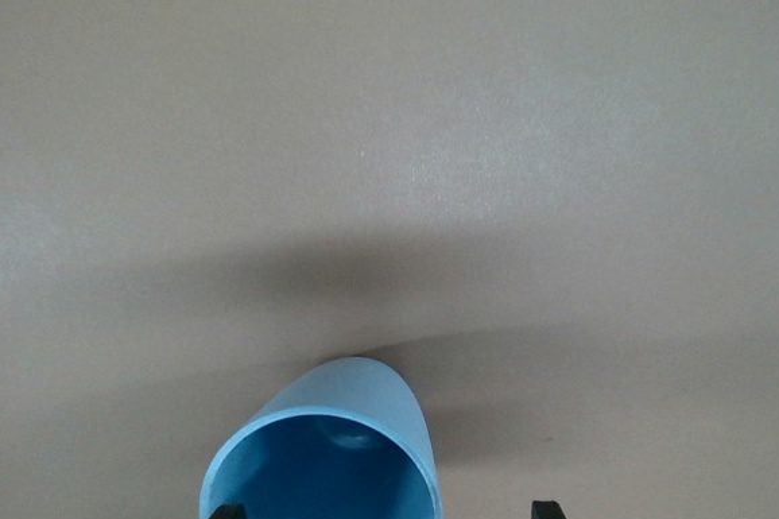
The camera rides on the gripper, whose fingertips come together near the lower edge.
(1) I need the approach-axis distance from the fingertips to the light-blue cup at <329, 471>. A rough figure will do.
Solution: Roughly 91 mm.
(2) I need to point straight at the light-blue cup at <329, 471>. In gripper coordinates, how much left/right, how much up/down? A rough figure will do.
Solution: Shift 35 mm to the left and 22 mm down.
